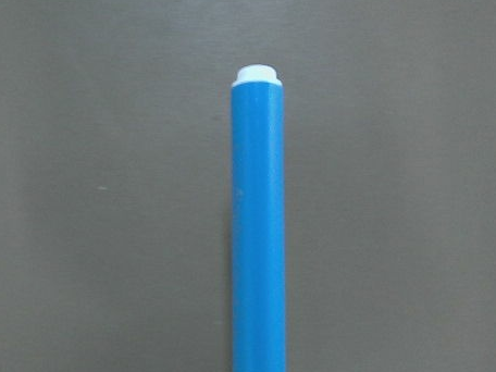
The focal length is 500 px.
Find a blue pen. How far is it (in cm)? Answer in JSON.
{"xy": [257, 89], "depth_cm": 13.2}
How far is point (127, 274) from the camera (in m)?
0.223
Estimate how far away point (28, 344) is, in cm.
22.0
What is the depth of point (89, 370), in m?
0.219
